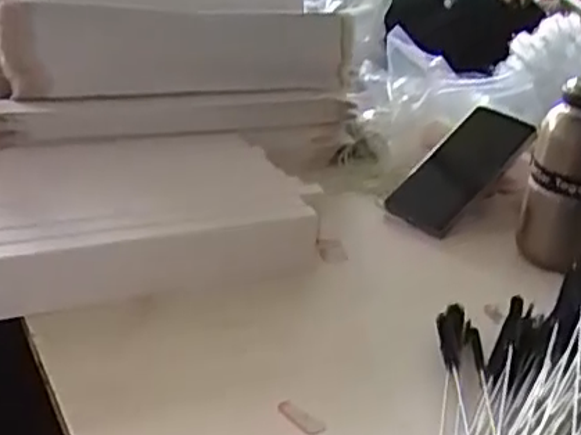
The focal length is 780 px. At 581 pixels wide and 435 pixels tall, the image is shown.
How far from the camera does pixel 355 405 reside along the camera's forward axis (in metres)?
0.500

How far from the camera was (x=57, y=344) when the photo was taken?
55.1cm

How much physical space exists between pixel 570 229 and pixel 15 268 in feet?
1.424

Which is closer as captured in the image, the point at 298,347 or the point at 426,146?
the point at 298,347

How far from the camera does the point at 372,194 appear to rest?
77.8cm

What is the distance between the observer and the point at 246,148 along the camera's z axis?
0.780 m

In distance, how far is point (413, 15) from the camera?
1098 mm

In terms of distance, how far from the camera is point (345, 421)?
19.33 inches

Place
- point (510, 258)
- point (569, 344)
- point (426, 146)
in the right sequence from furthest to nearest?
point (426, 146)
point (510, 258)
point (569, 344)

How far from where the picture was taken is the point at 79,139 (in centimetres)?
74.1

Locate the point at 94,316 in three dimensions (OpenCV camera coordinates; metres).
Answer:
(-0.142, 0.072, 0.577)

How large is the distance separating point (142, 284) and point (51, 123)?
21.4 cm

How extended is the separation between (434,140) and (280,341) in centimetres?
29.7

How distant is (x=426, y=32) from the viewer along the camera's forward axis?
1.063 metres

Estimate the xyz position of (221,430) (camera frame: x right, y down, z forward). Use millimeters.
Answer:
(-44, 134, 496)

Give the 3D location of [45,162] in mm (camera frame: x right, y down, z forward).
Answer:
(-222, -50, 722)

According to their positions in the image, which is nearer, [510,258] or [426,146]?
[510,258]

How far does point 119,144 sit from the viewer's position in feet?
2.477

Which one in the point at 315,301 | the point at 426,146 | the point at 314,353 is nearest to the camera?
the point at 314,353

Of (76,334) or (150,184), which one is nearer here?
(76,334)

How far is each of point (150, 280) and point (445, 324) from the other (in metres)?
0.220

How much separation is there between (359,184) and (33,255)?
1.107 feet

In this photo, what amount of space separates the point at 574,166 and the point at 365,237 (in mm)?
199
